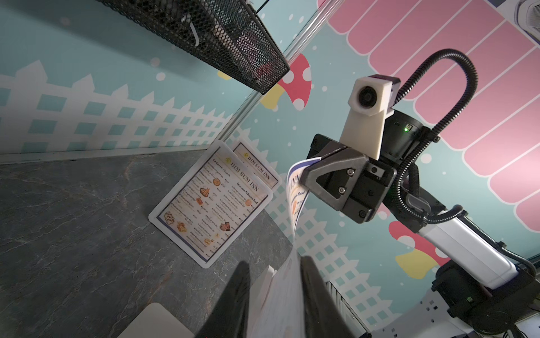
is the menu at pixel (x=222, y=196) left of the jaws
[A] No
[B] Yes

[B]

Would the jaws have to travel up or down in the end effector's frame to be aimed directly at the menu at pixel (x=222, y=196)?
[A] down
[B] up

[A]

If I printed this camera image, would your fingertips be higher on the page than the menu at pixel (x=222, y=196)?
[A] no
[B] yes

[A]

